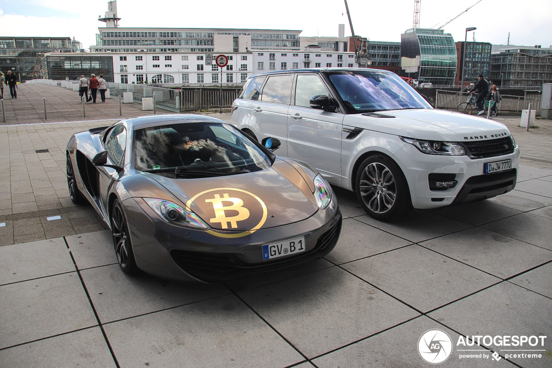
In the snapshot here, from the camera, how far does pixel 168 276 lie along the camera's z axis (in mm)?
3146

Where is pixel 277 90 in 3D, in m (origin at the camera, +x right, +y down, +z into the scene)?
(0.02, -1.47, 6.68)

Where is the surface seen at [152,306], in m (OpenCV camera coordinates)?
(-0.93, 0.91, 3.16)

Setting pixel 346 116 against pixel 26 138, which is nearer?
pixel 346 116

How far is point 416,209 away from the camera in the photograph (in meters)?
4.71

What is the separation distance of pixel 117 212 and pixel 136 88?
24516mm

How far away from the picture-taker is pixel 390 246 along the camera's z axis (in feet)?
14.0

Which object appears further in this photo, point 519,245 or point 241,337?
point 519,245

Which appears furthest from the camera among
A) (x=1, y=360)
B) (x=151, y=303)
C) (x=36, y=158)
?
(x=36, y=158)

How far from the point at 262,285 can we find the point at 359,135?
2.42 meters

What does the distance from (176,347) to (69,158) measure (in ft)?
13.2

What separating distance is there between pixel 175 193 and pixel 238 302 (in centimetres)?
98

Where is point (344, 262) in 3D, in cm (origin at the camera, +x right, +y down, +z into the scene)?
(63, 73, 390)

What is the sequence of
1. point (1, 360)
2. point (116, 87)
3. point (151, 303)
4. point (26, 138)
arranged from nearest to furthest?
1. point (1, 360)
2. point (151, 303)
3. point (26, 138)
4. point (116, 87)

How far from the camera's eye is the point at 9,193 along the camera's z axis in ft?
20.9

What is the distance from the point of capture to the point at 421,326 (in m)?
2.85

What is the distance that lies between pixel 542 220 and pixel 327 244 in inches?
126

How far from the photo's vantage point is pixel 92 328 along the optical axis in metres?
2.86

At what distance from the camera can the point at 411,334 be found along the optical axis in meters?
2.77

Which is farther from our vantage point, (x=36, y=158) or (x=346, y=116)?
(x=36, y=158)

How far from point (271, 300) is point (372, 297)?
773 mm

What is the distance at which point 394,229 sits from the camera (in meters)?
4.77

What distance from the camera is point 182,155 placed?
4047mm
